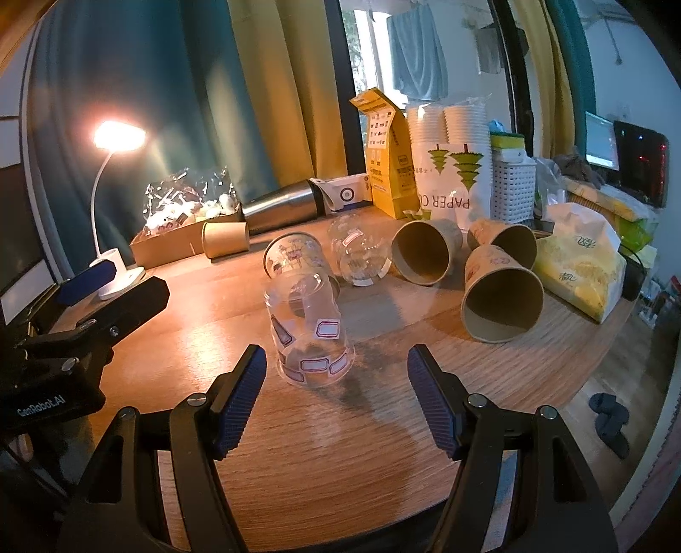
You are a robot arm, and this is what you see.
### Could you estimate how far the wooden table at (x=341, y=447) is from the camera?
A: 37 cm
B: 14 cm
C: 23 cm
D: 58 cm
B

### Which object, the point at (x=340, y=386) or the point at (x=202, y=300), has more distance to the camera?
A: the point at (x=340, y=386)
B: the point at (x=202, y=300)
B

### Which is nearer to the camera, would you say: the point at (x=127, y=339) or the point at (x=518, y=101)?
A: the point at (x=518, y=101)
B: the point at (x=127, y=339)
B

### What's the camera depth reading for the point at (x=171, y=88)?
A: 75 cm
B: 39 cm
B

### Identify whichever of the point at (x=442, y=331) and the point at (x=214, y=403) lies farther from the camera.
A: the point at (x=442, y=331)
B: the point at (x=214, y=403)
A

